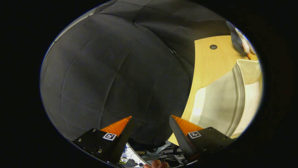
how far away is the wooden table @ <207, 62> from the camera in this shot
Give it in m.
Close to 0.331 m.

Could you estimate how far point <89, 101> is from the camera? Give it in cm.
It's 39.5 cm away.

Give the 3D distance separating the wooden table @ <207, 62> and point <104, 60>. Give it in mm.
I get 664 mm.

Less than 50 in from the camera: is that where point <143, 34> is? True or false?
true

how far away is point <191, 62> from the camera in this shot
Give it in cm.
Approximately 77.7 cm.

